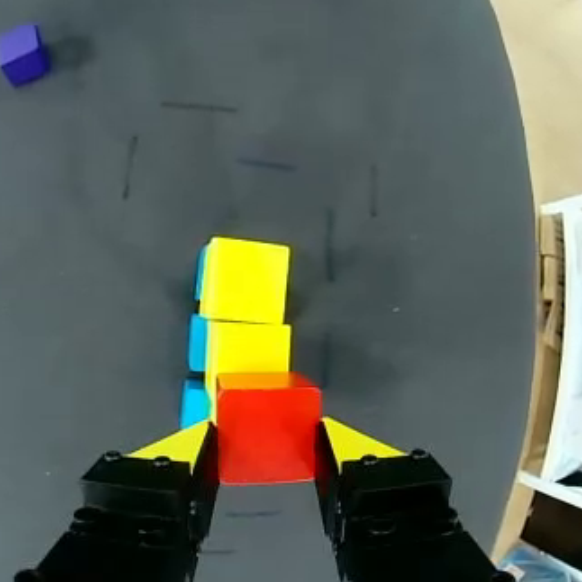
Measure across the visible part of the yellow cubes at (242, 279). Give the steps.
Real size ≈ 3.0 cm
Edges: (239, 321), (246, 240)
Size in the image = sqrt((246 - 239)^2 + (321 - 240)^2) = 81 px
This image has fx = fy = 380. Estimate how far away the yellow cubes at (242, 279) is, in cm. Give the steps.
Distance from the camera = focal length * real size / size in the image = 380 * 3.0 / 81 = 14.1 cm
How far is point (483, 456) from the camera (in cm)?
27.2
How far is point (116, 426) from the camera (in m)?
0.205
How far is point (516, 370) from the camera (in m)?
0.283
